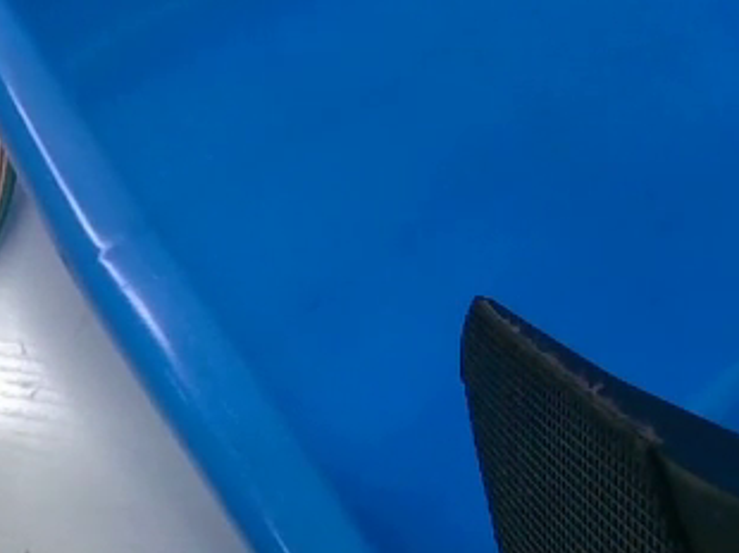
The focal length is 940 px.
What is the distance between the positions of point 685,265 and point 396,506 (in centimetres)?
20.1

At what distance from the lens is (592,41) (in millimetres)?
512

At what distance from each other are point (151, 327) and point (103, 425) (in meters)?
0.146

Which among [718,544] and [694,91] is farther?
[694,91]

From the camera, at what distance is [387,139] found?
0.454m

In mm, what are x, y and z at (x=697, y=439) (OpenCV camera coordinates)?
(31, 16, 97)

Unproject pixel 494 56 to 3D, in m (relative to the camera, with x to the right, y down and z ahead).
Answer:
(0.063, -0.113, 0.487)

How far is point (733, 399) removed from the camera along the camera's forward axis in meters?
0.482

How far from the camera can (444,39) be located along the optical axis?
0.477 meters

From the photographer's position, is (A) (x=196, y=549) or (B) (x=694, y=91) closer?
(A) (x=196, y=549)

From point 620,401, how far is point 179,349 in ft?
0.550

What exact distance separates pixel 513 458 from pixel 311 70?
1.122 ft

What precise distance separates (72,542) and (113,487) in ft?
0.086

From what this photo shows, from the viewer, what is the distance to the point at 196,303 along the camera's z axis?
261 millimetres

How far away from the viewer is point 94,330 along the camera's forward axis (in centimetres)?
38.5

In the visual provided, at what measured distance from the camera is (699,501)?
8.1 centimetres

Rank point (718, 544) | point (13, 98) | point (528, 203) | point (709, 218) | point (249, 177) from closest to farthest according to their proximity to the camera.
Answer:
1. point (718, 544)
2. point (13, 98)
3. point (249, 177)
4. point (528, 203)
5. point (709, 218)

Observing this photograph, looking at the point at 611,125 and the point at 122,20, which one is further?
the point at 611,125

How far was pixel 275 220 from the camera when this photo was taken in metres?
0.423

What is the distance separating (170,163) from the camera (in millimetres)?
407

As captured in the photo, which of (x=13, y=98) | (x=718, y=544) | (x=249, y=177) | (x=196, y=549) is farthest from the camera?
(x=249, y=177)

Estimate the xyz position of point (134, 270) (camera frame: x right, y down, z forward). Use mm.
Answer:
(-65, -1, 253)
